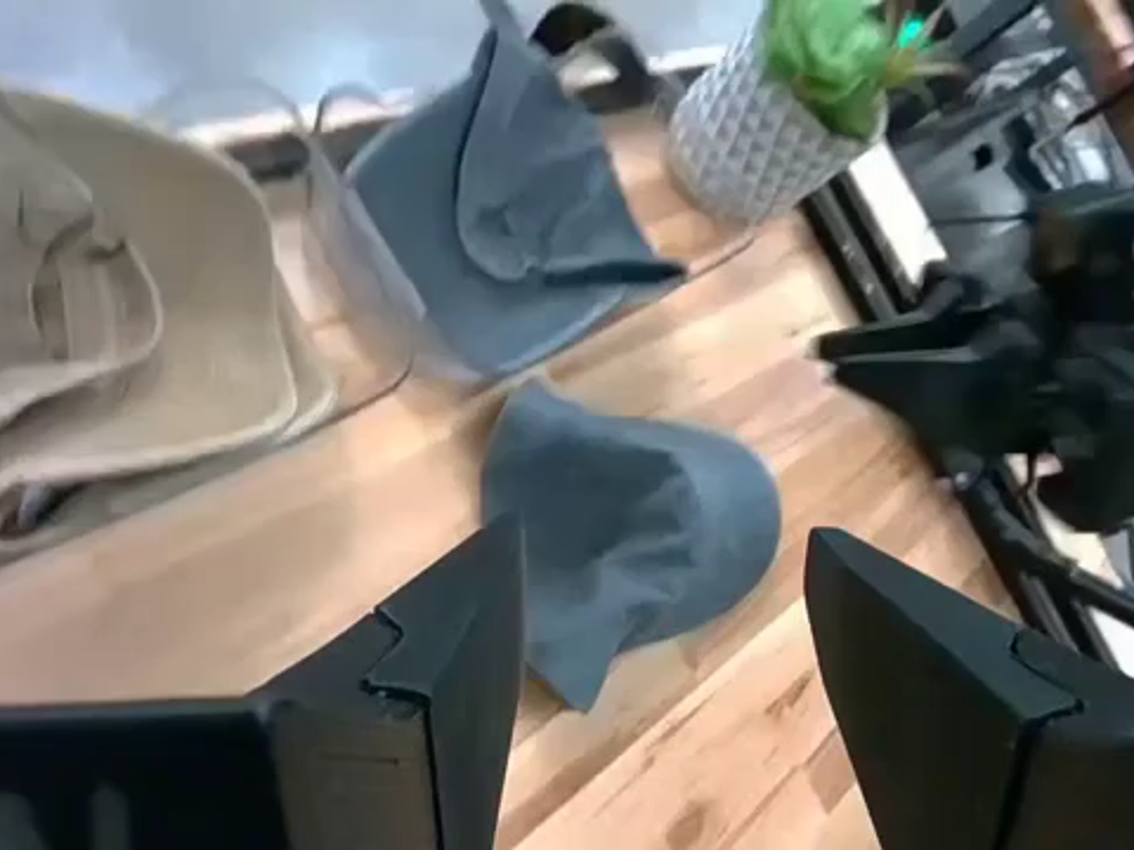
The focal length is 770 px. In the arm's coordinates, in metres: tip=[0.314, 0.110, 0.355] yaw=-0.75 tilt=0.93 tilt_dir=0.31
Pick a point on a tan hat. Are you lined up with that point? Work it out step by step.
Tan hat: at (209, 296)
Spot straight below the gripper: (257, 718)
Gap right in the image ≈ -0.068 m
Gap up in the image ≈ 0.195 m
Image right, in the arm's axes = (cos(yaw), sin(yaw)) = (cos(-0.75), sin(-0.75)) = (0.732, -0.682)
Image up, in the arm's axes = (-sin(yaw), cos(yaw)) = (0.682, 0.732)
Move = gap right * image right + gap up * image up = -0.068 * (0.732, -0.682) + 0.195 * (0.682, 0.732) = (0.083, 0.189) m
Goal = tip + move = (0.314, 0.110) + (0.083, 0.189) = (0.397, 0.299) m
Length of the move = sqrt(0.083^2 + 0.189^2) = 0.206 m
Lined up (within 0.02 m)? 0.206 >= 0.02, so no
